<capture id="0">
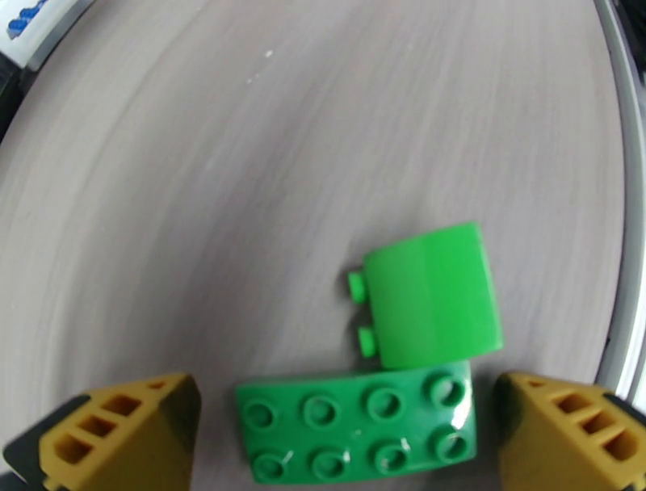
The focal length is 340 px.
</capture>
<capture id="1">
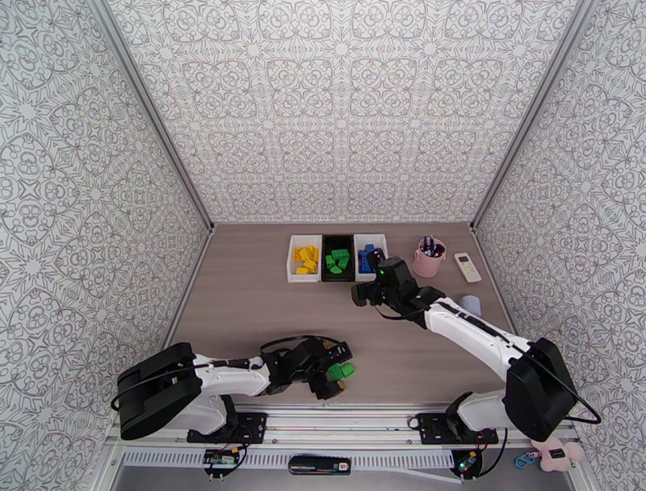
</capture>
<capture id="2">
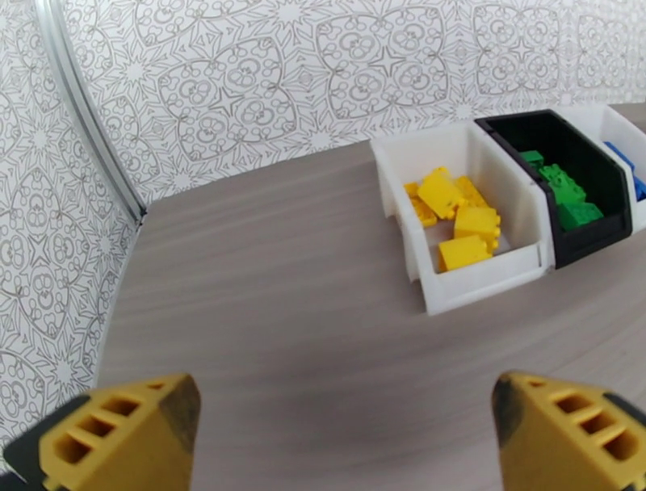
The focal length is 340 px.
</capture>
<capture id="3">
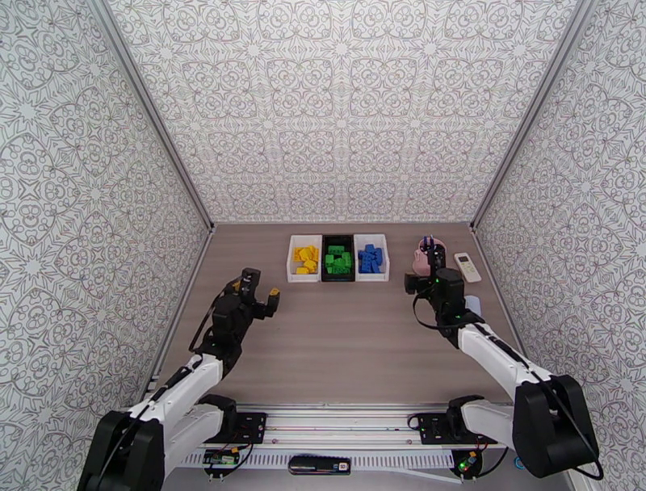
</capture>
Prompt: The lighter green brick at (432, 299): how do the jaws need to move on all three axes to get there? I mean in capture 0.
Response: 19 mm right, 37 mm up, 1 mm forward.

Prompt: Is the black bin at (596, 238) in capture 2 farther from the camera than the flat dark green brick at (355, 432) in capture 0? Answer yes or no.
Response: Yes.

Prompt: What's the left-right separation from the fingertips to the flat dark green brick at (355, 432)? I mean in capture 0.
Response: 2 mm right.

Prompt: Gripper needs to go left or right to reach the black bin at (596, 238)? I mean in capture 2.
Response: Right.

